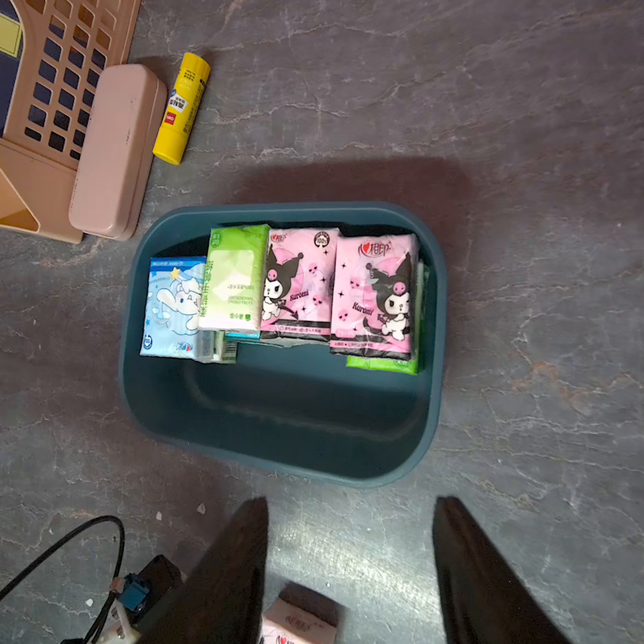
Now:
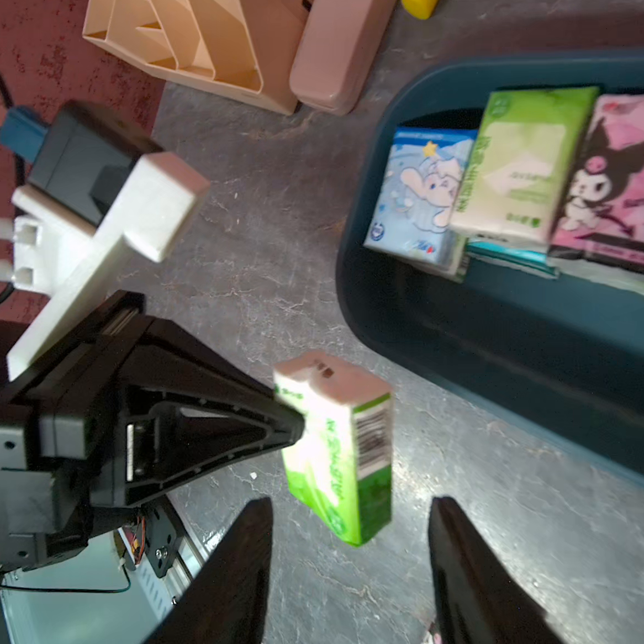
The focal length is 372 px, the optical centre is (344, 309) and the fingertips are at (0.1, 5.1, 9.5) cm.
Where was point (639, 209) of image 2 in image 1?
[297, 300]
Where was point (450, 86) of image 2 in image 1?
[185, 224]
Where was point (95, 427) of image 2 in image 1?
out of view
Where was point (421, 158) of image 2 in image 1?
[170, 280]
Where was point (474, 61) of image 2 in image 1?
[192, 210]
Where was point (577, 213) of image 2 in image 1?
[268, 307]
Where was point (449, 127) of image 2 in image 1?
[186, 255]
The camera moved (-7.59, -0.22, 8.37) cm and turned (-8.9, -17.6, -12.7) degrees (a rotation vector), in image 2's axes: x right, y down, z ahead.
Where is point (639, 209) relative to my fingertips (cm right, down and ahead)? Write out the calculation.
In image 1: (297, 300)
Lens distortion: small
With the camera's turn undone = (297, 300) rotated by (8.9, 17.6, 12.7) degrees = (422, 244)
Parallax in x = 422 − 639 = -217 px
Pixels from centre = 422 − 344 = 78 px
Depth = (focal length × move right − pixels from centre × move ahead) / parallax = (372 × (-7.59) − 78 × 8.37) / (-217) = (-2823.48 − 652.86) / (-217) = -3476.34 / (-217) = 16.0 cm
Right of the camera ≈ 12.7 cm
Down from the camera ≈ -4.0 cm
From the fingertips = (right, down, depth) − fingertips = (12.7, -4.0, 16.0) − (0.1, 5.1, 9.5) = (12.6, -9.1, 6.5) cm
Between the fingers? no
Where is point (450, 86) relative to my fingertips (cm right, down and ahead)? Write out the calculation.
In image 1: (185, 224)
Lens distortion: small
With the camera's turn undone = (185, 224) rotated by (8.9, 17.6, 12.7) degrees = (330, 149)
Parallax in x = 330 − 450 = -120 px
Pixels from centre = 330 − 344 = -14 px
Depth = (focal length × move right − pixels from centre × move ahead) / parallax = (372 × (-7.59) − (-14) × 8.37) / (-120) = (-2823.48 − (-117.18)) / (-120) = -2706.3 / (-120) = 22.6 cm
Right of the camera ≈ 6.4 cm
Down from the camera ≈ -12.6 cm
From the fingertips = (right, down, depth) − fingertips = (6.4, -12.6, 22.6) − (0.1, 5.1, 9.5) = (6.3, -17.7, 13.1) cm
Between the fingers? no
